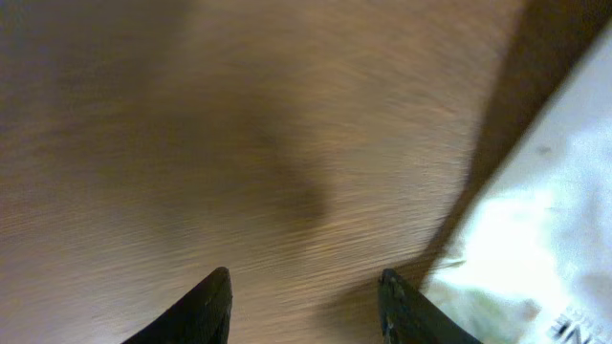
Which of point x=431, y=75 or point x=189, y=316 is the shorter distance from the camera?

Point x=189, y=316

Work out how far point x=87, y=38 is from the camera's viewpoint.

Approx. 5.9 inches

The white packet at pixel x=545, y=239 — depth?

Approx. 4.8 inches

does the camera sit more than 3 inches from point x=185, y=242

Yes

